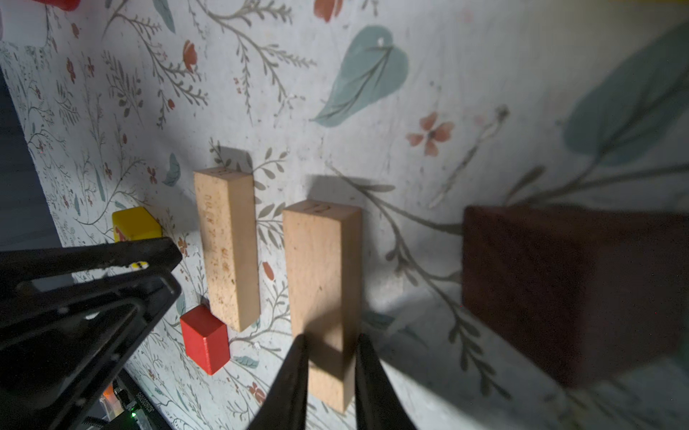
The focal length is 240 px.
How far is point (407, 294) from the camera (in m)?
0.08
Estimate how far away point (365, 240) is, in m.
0.09
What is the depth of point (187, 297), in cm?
18.2
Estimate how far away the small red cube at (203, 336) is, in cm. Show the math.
Actual size ≈ 4.2 cm
Edge pixels: (181, 316), (228, 360)
Size in pixels = sqrt((228 - 181)^2 + (360 - 316)^2) = 64 px
Depth = focal length * actual size / size in pixels = 240 * 4.2 / 64 = 15.8 cm
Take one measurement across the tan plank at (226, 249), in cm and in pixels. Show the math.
Actual size ≈ 2.7 cm
Edge pixels: (203, 252), (256, 246)
Size in pixels = sqrt((256 - 203)^2 + (252 - 246)^2) = 53 px
